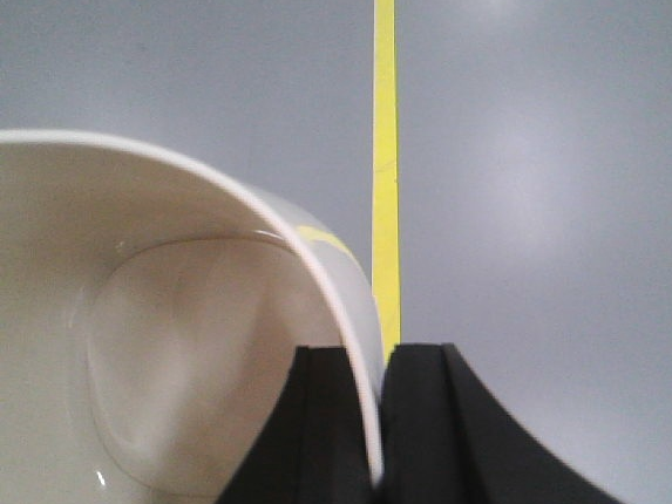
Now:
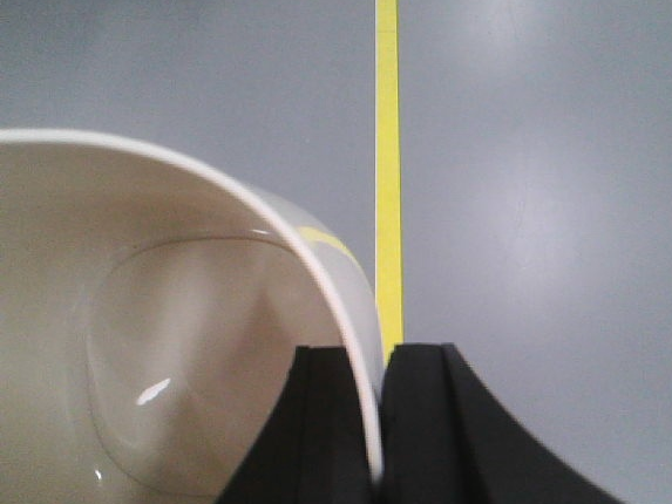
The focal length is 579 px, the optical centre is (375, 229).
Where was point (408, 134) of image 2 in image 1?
[408, 128]
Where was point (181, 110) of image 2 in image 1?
[182, 106]
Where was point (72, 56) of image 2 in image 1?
[74, 53]
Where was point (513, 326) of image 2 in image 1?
[511, 317]
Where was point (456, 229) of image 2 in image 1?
[456, 221]
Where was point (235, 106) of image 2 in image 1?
[236, 101]
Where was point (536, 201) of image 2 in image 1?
[535, 193]
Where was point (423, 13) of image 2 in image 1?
[423, 9]
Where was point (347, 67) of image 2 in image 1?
[347, 62]
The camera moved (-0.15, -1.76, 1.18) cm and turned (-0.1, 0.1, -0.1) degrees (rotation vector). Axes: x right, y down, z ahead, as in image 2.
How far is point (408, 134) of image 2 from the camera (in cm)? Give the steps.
Same point in image 1: (408, 128)
Lens distortion: small
Without the rotation = (408, 128) rotated by (0.1, -0.1, 0.1) degrees = (407, 127)
Shift in y = 127 - 134 = -7 px, too small to triangulate
Depth by eye ≈ 137.8 cm
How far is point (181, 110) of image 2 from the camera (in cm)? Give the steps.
Same point in image 1: (182, 106)
Lens distortion: small
Without the rotation = (182, 106) rotated by (0.1, -0.1, 0.1) degrees = (181, 105)
Shift in y = 105 - 110 = -5 px, too small to triangulate
Depth by eye ≈ 145.9 cm
